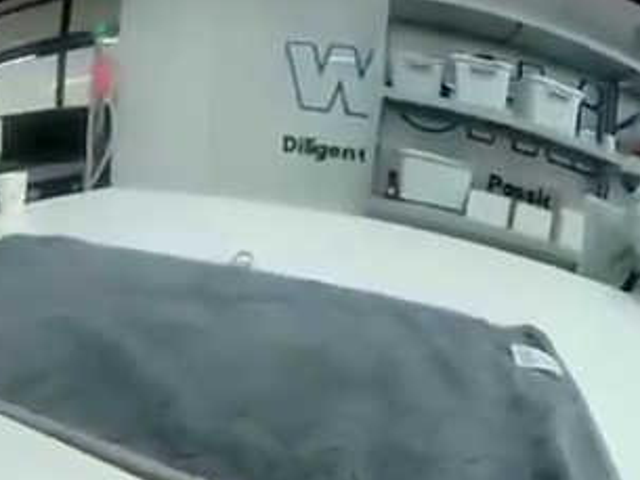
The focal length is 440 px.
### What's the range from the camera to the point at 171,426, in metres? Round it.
0.20m, roughly.

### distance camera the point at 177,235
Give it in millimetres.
The camera is 648mm from the point at 177,235.

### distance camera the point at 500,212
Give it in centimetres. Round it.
About 227cm from the camera.

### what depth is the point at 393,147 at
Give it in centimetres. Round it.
270cm, roughly.

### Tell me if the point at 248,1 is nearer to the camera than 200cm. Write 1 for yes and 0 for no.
0

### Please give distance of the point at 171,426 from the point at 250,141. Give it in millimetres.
About 2732mm.

